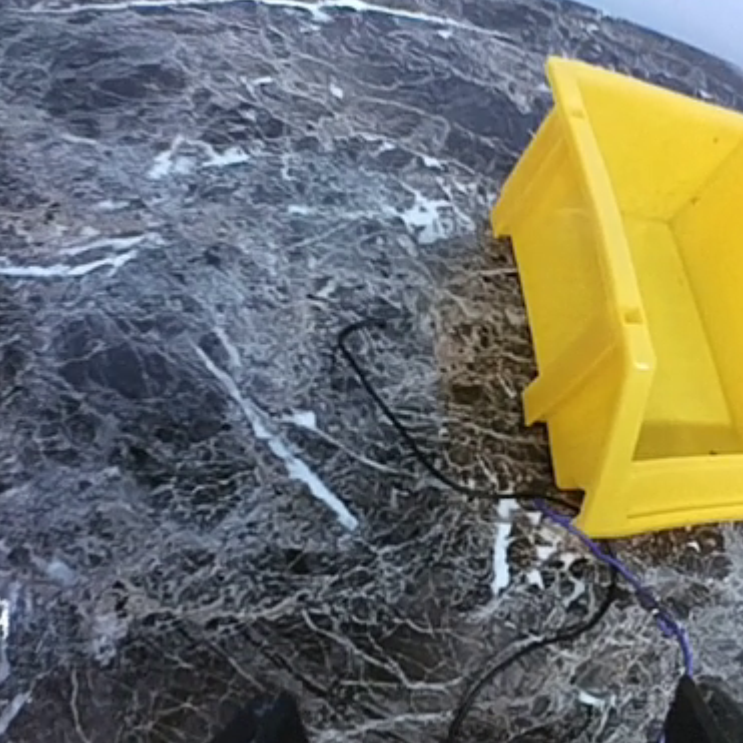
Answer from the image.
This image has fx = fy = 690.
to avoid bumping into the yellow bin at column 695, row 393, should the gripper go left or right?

left

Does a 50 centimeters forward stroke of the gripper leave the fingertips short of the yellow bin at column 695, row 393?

no

